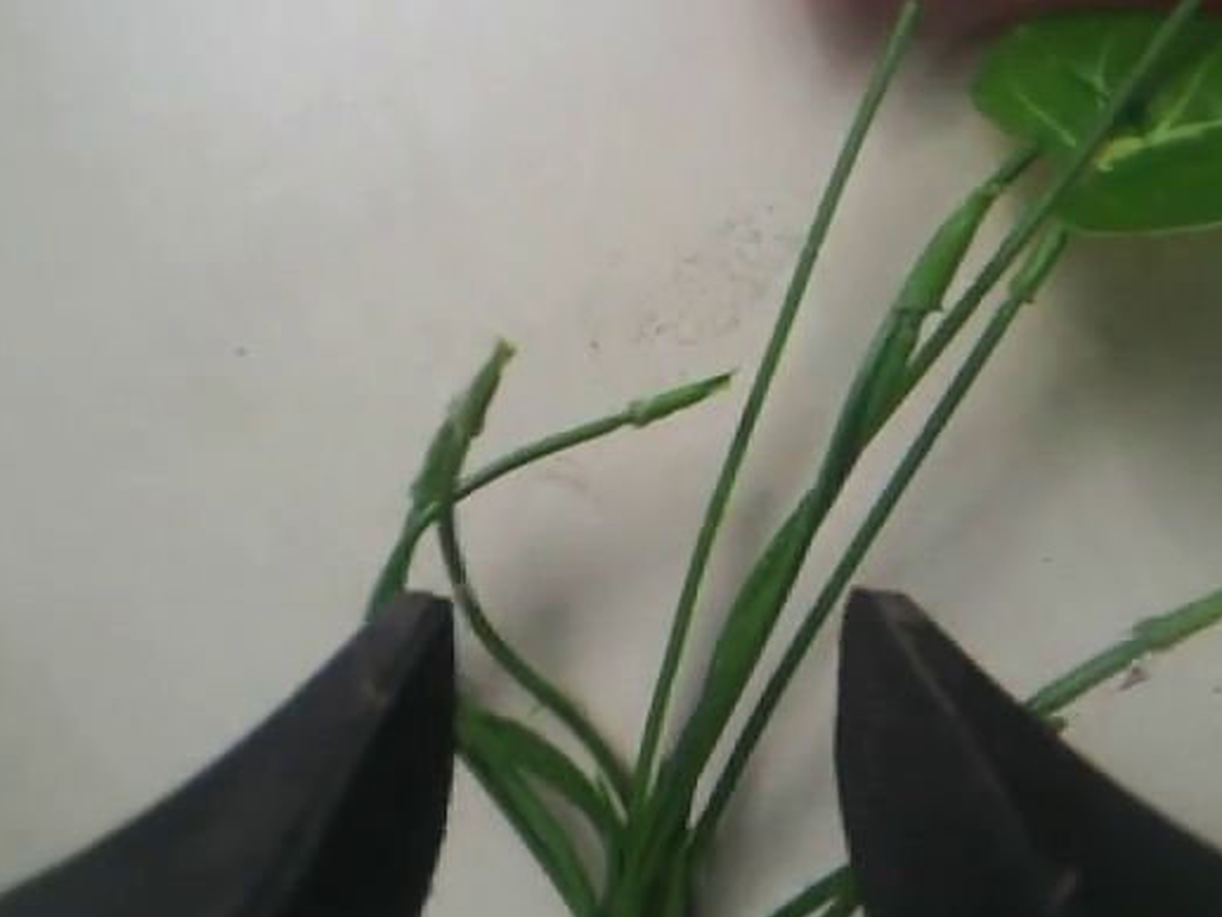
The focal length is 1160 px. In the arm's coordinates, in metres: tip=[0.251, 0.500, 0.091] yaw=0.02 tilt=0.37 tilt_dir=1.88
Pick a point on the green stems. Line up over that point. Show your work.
Green stems: pixel (767, 556)
Spot straight below the gripper: (701, 532)
Gap right in the picture: about 0.013 m
Gap up in the picture: about -0.004 m
Picture right, in the arm's axes = (cos(yaw), sin(yaw)) = (cos(0.02), sin(0.02)) = (1.000, 0.020)
Picture up, in the arm's axes = (-sin(yaw), cos(yaw)) = (-0.020, 1.000)
Move = gap right * picture right + gap up * picture up = 0.013 * (1.000, 0.020) + (-0.004) * (-0.020, 1.000) = (0.013, -0.004) m
New position = tip + move = (0.251, 0.500) + (0.013, -0.004) = (0.264, 0.496) m
Length of the move = sqrt(0.013^2 + (-0.004)^2) = 0.014 m
Lined up to begin with (within 0.02 m)? 0.014 < 0.02, so yes
